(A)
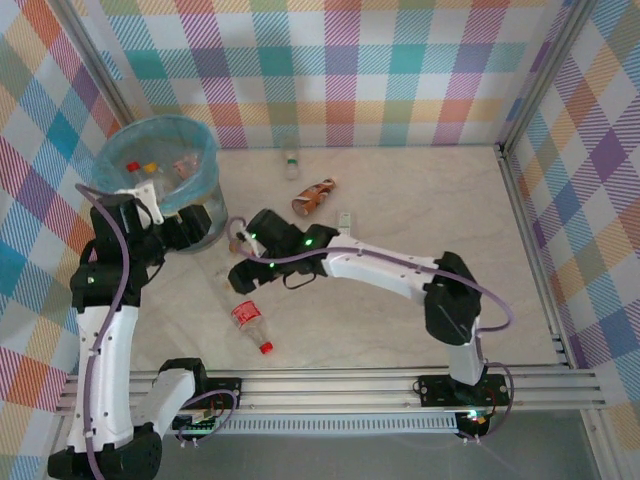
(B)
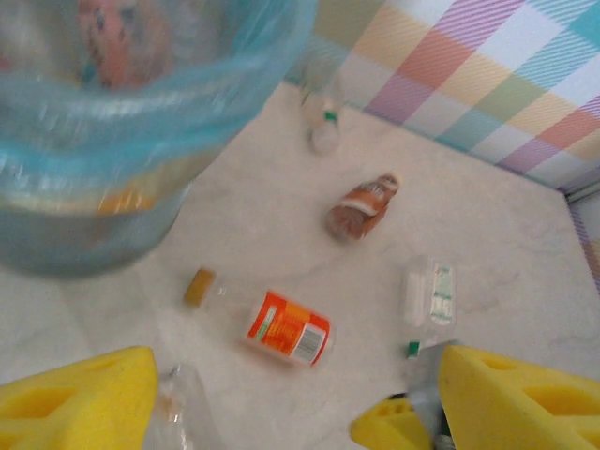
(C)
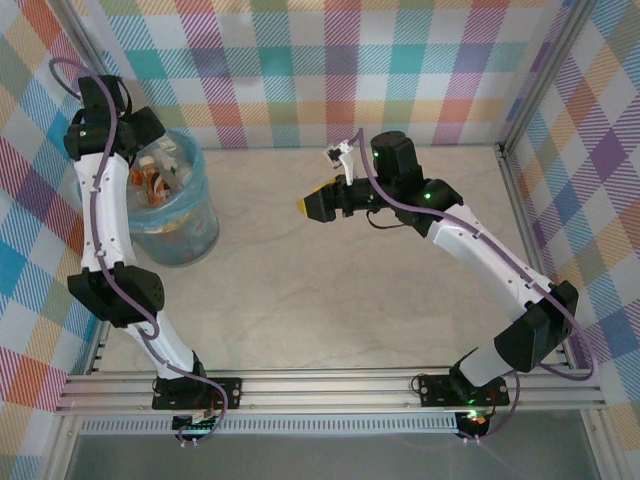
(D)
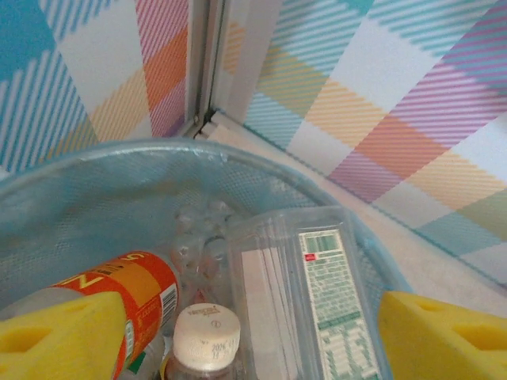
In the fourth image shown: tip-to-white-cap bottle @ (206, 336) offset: left by 0.8 inches, then down by 1.9 inches, then forward by 1.2 inches
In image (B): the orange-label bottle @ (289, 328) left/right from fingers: left by 0.2 inches
